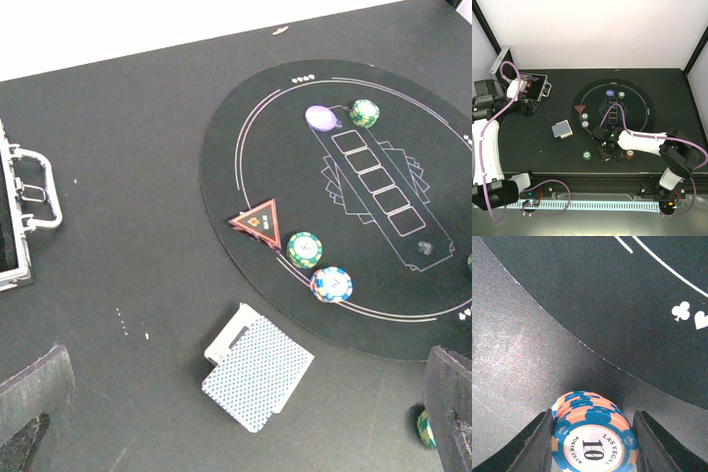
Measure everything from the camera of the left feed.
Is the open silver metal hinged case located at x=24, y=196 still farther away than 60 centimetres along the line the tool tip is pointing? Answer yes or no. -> No.
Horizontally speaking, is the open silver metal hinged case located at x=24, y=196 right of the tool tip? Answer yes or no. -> No.
